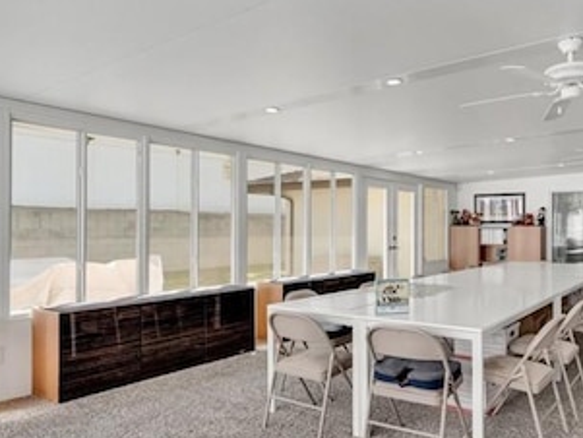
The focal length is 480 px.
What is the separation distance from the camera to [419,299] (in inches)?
142

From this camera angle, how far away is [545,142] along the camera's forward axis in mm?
5628

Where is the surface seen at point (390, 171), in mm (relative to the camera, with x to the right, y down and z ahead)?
(1911, -885, 8835)

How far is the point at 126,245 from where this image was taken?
5.41 m

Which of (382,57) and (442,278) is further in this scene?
(442,278)

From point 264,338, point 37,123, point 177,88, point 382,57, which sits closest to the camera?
point 382,57

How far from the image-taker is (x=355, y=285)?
7.43m

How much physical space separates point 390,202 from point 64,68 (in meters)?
6.38

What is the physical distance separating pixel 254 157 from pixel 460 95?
3334 millimetres

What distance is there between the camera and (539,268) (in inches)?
232

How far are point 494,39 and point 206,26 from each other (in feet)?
5.34

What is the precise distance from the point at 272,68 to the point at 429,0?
1423 millimetres

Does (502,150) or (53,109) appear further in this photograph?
(502,150)

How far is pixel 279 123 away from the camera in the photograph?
5181 millimetres

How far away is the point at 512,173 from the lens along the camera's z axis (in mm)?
8868

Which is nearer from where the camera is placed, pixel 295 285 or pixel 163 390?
pixel 163 390

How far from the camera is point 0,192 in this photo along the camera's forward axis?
4579 millimetres

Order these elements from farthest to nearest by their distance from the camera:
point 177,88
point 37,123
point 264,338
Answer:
point 264,338, point 37,123, point 177,88

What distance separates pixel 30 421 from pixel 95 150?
2.51m

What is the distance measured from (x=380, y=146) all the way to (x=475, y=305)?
11.4 feet

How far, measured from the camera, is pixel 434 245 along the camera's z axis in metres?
10.1

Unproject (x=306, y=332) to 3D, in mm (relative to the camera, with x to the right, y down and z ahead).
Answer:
(133, 731, 3149)

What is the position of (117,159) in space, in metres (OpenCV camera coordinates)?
(-1.69, -0.60, 5.40)
